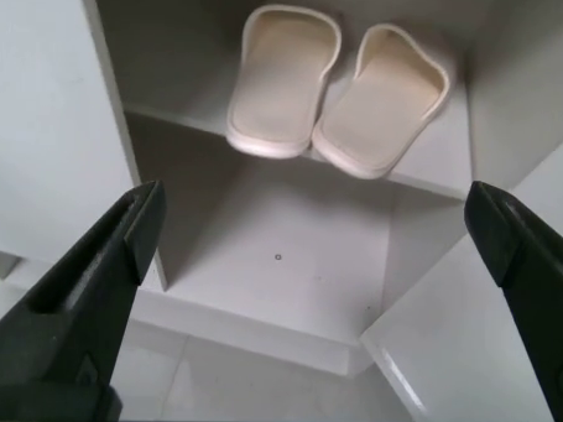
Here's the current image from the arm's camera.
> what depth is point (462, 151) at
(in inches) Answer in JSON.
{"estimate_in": 14.6}
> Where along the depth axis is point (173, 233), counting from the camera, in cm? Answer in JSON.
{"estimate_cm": 57.6}
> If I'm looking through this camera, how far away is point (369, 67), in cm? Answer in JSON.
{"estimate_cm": 40.7}
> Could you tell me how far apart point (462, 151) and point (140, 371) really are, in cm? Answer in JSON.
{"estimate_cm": 54.5}
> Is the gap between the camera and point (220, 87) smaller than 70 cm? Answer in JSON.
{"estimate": true}
